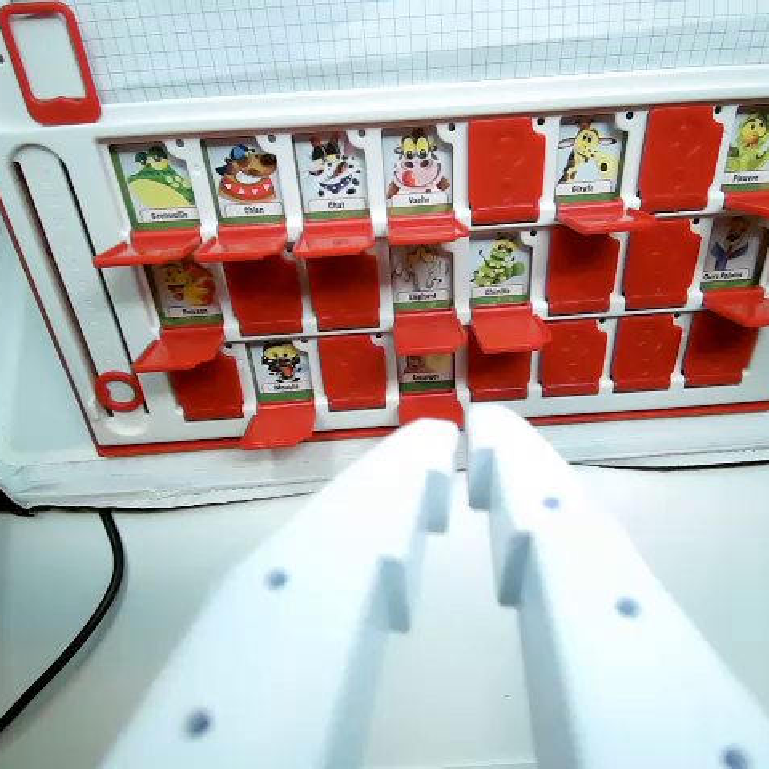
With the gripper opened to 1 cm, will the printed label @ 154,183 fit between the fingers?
Nope
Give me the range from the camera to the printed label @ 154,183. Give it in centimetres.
20.5 cm
